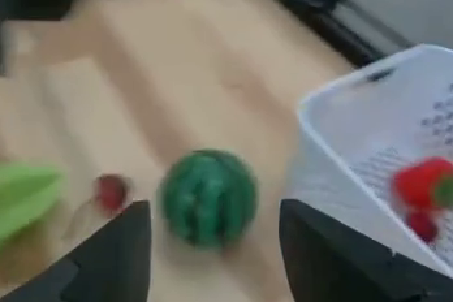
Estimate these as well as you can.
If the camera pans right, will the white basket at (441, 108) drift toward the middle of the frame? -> Yes.
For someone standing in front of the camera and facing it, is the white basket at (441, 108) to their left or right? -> Left.
